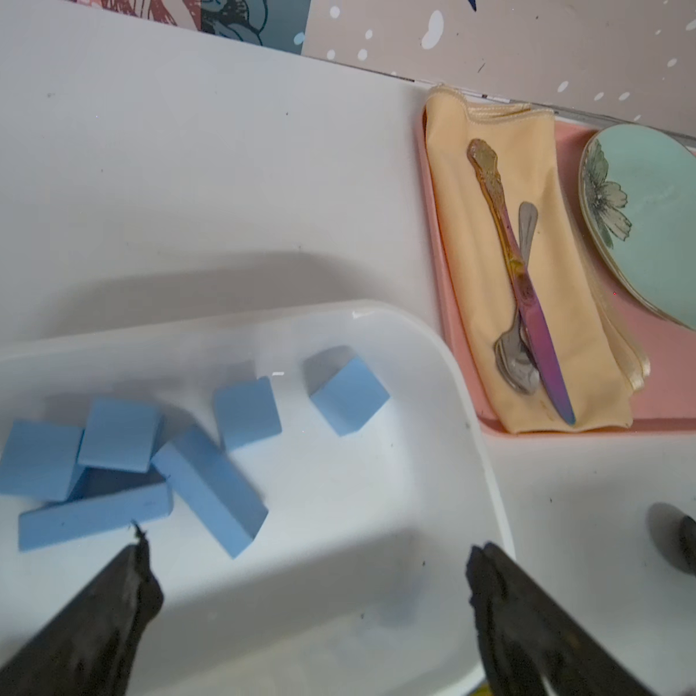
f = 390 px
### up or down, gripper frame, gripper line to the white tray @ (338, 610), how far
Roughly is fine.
down 13 cm

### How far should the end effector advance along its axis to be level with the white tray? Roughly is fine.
7 cm

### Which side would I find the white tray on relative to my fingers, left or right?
right

